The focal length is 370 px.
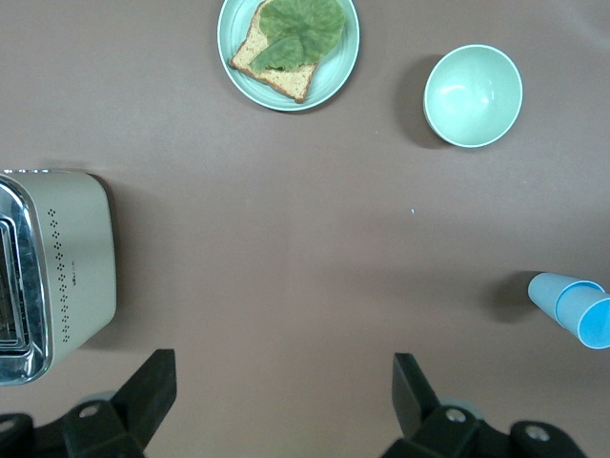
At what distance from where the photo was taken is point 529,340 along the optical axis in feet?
2.03

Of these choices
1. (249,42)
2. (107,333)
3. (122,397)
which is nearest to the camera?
(122,397)

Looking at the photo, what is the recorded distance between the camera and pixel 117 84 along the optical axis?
54.6cm

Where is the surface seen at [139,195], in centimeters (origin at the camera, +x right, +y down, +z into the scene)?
(-26.3, -5.9, 57.4)

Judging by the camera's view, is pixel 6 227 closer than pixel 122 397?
No

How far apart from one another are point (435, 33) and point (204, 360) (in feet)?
2.06

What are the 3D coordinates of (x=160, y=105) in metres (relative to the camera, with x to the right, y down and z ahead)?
(-0.221, -0.192, 0.552)

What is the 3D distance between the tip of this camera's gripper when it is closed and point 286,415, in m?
0.54

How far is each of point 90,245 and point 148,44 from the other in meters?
0.30

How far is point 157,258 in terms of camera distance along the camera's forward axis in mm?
591

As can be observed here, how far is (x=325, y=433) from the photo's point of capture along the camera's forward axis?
0.65 m

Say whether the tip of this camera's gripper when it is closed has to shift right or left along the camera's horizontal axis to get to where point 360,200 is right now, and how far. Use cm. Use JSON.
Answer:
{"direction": "right", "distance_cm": 9.3}

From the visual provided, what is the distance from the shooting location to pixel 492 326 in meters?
0.61

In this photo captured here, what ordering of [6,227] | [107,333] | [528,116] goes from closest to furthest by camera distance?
[6,227] < [528,116] < [107,333]

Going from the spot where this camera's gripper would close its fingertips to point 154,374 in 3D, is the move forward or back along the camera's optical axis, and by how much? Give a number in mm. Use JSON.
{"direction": "back", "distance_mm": 35}

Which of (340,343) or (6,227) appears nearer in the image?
(6,227)

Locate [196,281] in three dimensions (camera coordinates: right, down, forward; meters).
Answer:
(-0.180, 0.079, 0.599)

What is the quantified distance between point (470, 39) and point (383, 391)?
0.57 m

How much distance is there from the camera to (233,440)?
64.8 cm

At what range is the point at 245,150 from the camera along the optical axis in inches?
22.19

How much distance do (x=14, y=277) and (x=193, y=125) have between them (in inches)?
11.87

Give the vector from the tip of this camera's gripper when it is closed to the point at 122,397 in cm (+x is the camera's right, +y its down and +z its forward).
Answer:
(-4.8, -1.1, -4.9)

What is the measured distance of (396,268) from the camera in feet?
1.96

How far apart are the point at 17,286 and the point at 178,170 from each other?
0.26 meters

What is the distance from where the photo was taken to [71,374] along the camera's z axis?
623mm

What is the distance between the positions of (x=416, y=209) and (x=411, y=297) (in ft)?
0.47

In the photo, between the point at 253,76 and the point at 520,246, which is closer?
the point at 253,76
